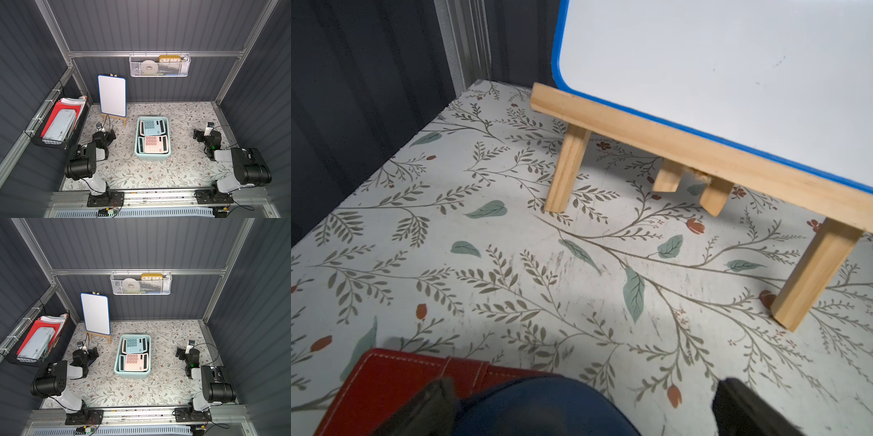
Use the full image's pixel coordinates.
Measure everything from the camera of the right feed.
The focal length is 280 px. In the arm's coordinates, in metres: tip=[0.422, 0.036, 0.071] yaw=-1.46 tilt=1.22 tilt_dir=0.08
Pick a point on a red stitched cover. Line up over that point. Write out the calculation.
Red stitched cover: pixel (392, 387)
Spot straight below the gripper: (571, 429)
Offset right in the image ≈ -0.085 m
Offset up in the image ≈ 0.012 m
Image right, in the arm's axes = (cos(yaw), sin(yaw)) = (cos(-1.46), sin(-1.46)) = (0.111, -0.994)
Image up, in the arm's axes = (-sin(yaw), cos(yaw)) = (0.994, 0.111)
Move = offset right × image right + offset up × image up = -0.085 × (0.111, -0.994) + 0.012 × (0.994, 0.111) = (0.002, 0.086) m
Target = tip + move = (0.422, 0.036) + (0.002, 0.086) = (0.424, 0.122) m
Length of the move = √(0.002² + 0.086²) = 0.086 m
Lined up before the move (within 0.02 m)? 0.086 ≥ 0.02, so no
